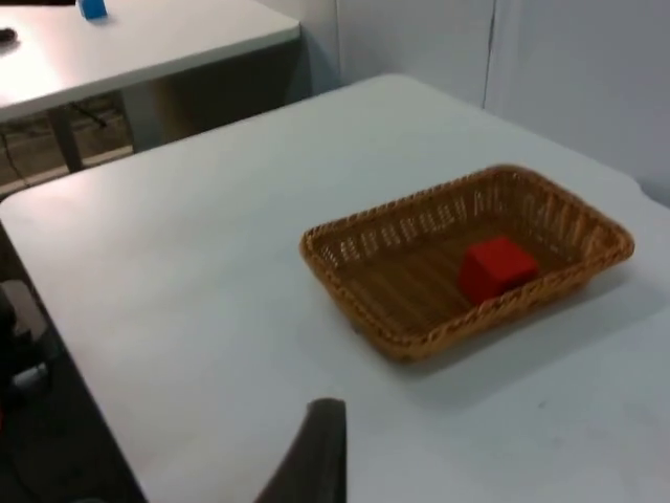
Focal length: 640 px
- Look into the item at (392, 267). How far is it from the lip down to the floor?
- 5cm
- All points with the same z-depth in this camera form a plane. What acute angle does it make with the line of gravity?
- 37 degrees
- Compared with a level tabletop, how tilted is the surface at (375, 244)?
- 73 degrees
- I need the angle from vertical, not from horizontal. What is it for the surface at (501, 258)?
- 88 degrees
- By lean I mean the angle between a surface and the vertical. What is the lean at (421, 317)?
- 89 degrees
